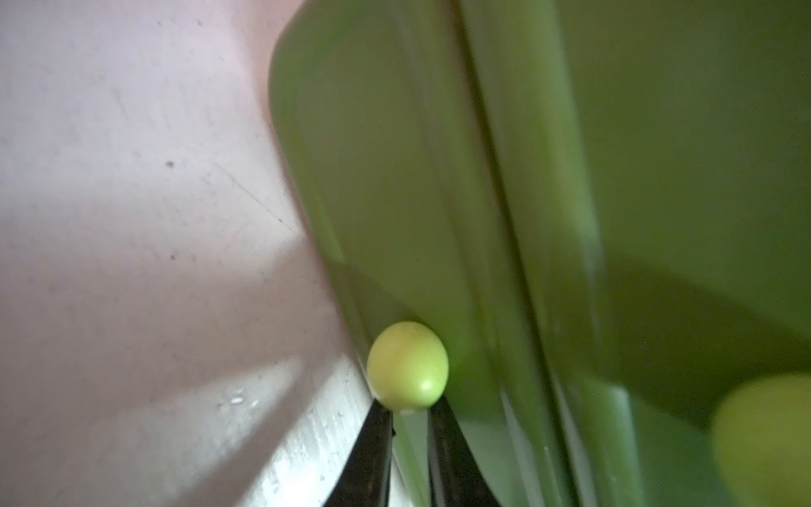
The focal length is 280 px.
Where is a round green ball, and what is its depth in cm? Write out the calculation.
Location: (406, 363)
Opposite edges: (366, 368), (448, 363)
Span in pixels = sqrt((448 - 366)^2 + (368 - 363)^2) = 82 px
Real span: about 2.4 cm
Distance = focal length * real span / span in pixels = 280 * 2.4 / 82 = 8.2 cm
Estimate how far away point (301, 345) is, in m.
0.102
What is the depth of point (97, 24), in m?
0.068
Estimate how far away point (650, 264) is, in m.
0.050
